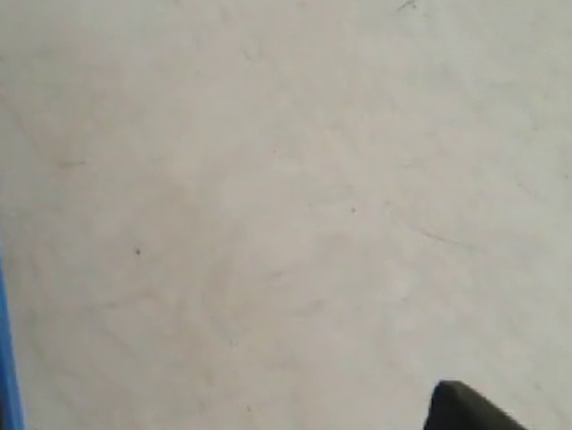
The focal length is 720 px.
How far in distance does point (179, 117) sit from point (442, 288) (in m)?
0.09

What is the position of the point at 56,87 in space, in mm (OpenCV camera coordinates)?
(-68, -38, 210)

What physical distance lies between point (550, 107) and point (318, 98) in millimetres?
58

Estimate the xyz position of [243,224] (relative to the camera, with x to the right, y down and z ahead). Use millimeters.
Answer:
(-12, 3, 200)

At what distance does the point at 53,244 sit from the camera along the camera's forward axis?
0.21 m

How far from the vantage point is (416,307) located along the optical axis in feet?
0.63

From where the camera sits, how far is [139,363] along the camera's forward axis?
203mm

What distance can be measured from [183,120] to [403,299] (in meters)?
0.08

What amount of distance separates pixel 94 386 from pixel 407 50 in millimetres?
128

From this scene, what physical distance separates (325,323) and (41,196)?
0.09 m

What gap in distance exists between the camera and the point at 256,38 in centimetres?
20.2

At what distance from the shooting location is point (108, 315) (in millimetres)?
204

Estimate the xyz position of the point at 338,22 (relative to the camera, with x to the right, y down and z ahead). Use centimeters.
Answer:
(1.4, -5.2, 19.9)

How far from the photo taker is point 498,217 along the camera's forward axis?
191 millimetres

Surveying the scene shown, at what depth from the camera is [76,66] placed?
0.21 m

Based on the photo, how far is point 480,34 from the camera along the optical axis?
0.637 feet

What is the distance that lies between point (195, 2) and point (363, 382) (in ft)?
0.38

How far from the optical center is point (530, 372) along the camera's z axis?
18.9 cm
